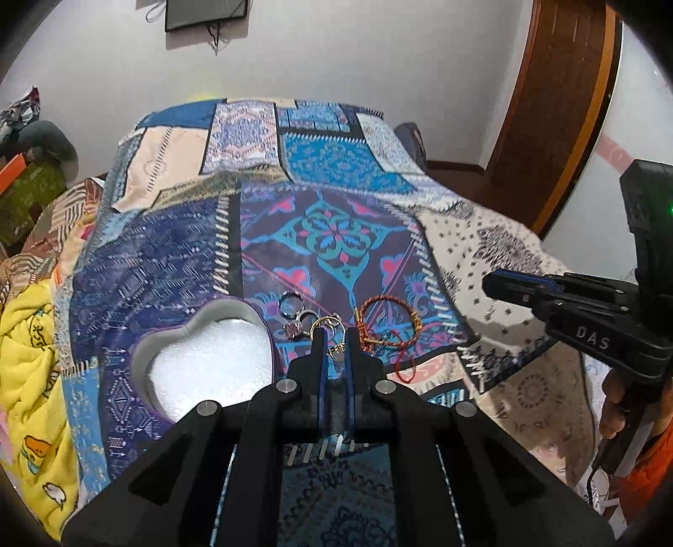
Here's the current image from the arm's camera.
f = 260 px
From where the picture was taken, the spot at pixel x=393, y=200 is about 15 inches away.
The spot at pixel x=214, y=385 appears at a camera distance of 5 inches.
The range from the camera to the spot at pixel x=506, y=407 is 6 inches.
